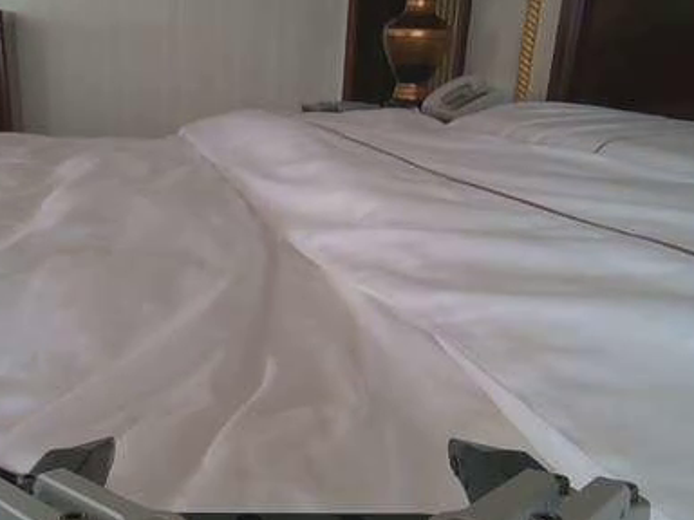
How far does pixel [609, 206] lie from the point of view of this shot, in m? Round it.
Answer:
0.62 m
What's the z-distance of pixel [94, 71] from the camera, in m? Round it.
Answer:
3.18 m
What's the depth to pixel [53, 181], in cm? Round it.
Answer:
93 cm
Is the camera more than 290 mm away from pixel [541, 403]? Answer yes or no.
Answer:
yes
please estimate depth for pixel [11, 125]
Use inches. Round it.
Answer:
106 in
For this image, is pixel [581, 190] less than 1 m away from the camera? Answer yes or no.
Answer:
yes
